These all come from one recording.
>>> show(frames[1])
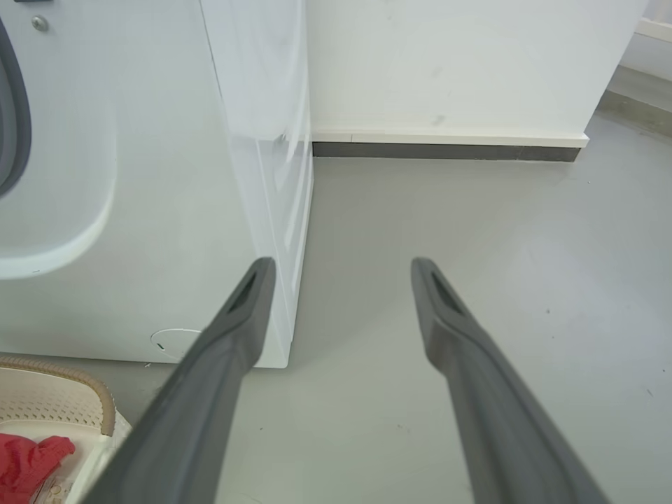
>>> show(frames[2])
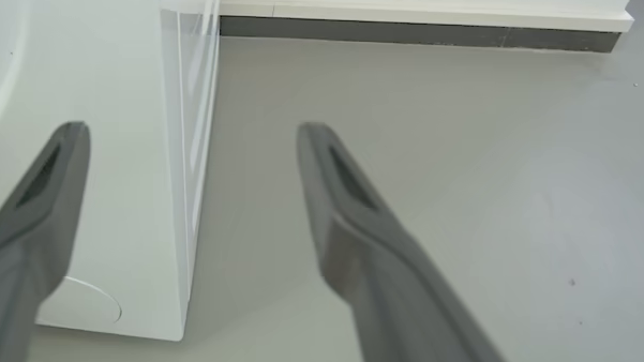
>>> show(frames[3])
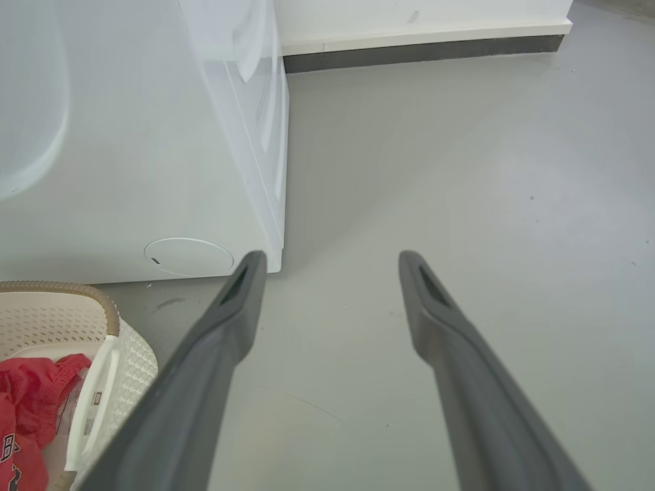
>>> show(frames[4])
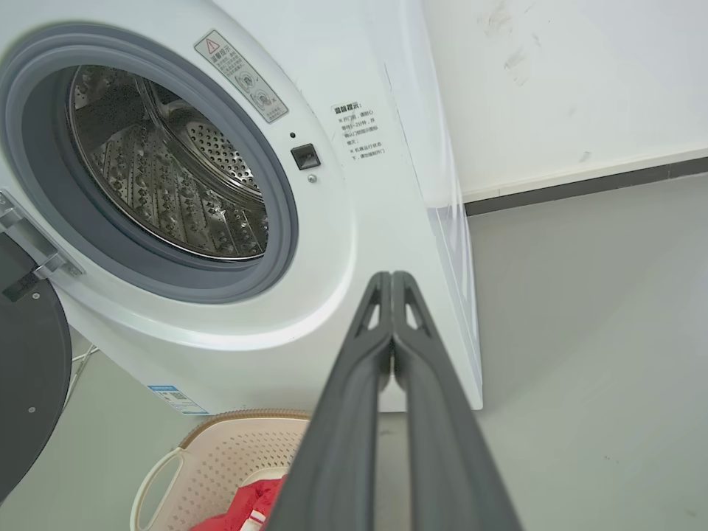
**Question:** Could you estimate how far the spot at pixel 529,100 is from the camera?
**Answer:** approx. 30.8 in

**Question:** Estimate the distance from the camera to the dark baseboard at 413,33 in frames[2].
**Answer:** approx. 38.2 in

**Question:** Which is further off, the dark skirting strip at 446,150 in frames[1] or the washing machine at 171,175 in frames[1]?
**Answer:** the dark skirting strip

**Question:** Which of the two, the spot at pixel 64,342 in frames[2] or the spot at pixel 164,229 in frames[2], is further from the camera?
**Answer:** the spot at pixel 64,342 in frames[2]

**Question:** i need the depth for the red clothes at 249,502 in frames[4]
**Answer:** approx. 21.1 in

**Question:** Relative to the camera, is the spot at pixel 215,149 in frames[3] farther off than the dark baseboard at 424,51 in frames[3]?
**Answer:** no

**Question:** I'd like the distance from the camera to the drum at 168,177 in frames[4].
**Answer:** approx. 30.4 in

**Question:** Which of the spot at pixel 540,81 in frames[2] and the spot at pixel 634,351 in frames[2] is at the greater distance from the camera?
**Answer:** the spot at pixel 540,81 in frames[2]

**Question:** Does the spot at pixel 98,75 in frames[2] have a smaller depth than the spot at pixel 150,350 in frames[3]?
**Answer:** yes

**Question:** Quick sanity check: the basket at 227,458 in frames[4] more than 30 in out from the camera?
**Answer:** no

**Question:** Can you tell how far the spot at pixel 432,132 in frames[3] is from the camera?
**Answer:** approx. 27.5 in

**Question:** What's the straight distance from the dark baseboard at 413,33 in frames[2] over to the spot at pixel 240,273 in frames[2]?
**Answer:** approx. 22.1 in

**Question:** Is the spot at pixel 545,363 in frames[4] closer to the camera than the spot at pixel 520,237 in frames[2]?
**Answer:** yes

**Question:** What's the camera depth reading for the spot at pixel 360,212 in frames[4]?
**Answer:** approx. 13.9 in

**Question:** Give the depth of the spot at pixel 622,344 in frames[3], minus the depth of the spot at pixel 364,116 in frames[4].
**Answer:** 6.1 in

